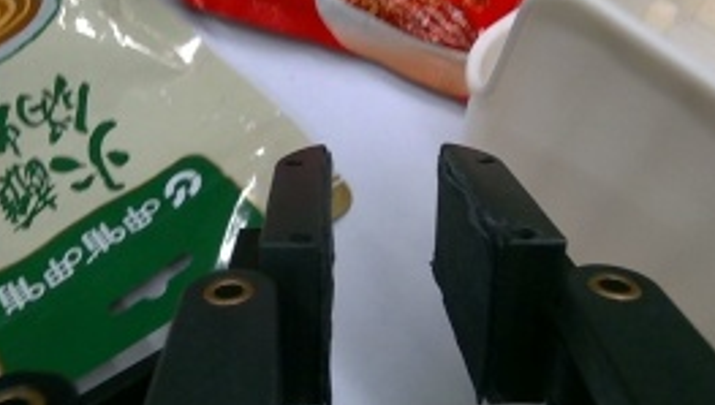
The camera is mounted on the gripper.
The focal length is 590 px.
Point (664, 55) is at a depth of 9 centimetres.
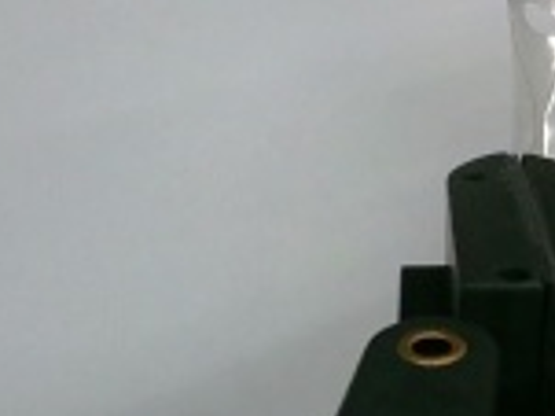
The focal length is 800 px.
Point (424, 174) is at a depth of 24 centimetres.
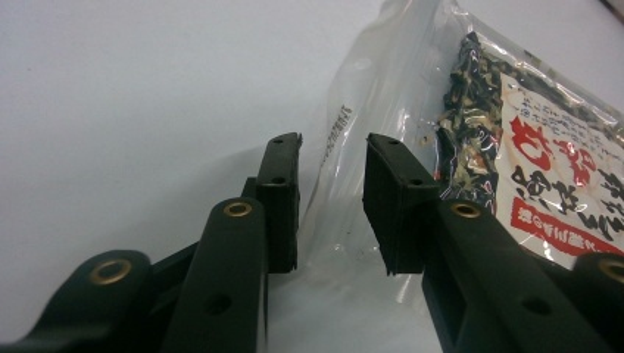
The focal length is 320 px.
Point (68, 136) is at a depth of 9 centimetres.
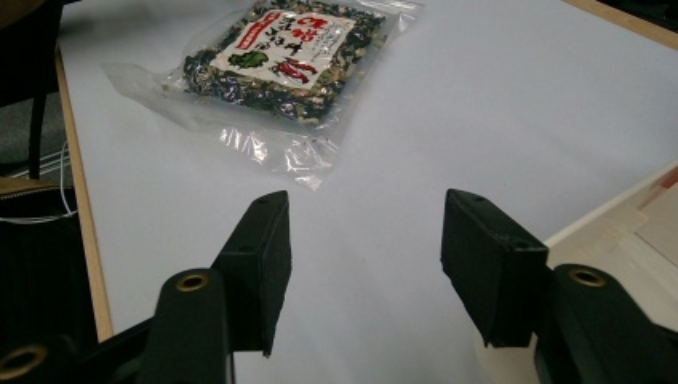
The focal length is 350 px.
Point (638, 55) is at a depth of 32 centimetres.
